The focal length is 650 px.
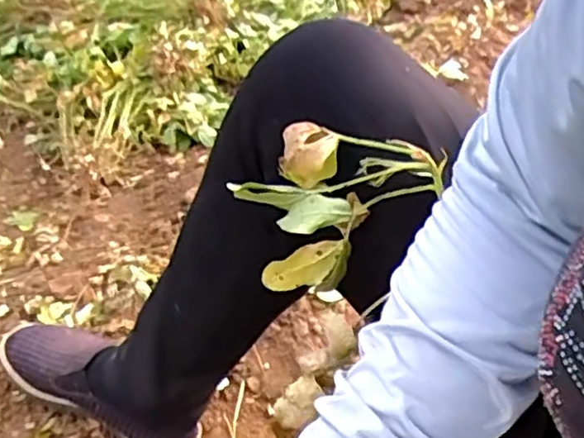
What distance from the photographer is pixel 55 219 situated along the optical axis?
109.6cm

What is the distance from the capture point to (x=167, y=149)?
4.285 feet

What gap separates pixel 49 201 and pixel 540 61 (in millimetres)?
1004

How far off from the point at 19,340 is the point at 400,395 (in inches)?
20.32

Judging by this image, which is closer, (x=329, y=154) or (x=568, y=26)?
(x=568, y=26)

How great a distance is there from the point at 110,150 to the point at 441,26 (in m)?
0.966

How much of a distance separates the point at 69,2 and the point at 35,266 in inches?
31.10

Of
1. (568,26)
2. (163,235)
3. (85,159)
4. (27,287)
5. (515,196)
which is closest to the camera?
(568,26)

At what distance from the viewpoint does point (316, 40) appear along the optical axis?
44.6cm

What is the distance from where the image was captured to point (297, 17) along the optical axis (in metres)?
1.737

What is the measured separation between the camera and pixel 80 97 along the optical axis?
1246 millimetres

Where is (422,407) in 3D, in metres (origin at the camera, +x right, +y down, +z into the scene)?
(0.062, 0.090, 0.311)

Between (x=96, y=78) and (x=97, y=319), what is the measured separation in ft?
2.123

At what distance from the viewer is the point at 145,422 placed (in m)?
0.628

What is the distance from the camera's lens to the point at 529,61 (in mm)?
307

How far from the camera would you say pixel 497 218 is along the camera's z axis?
328mm

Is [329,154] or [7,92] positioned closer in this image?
[329,154]

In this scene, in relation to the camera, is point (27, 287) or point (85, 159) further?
point (85, 159)

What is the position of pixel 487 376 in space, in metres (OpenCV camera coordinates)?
(0.096, 0.077, 0.320)

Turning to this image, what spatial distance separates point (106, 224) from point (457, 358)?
82.0 centimetres

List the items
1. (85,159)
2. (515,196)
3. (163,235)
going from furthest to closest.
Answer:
(85,159) → (163,235) → (515,196)

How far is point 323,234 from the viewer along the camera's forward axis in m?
0.392

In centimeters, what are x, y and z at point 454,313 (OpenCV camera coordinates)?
(8.1, 4.7, 32.6)
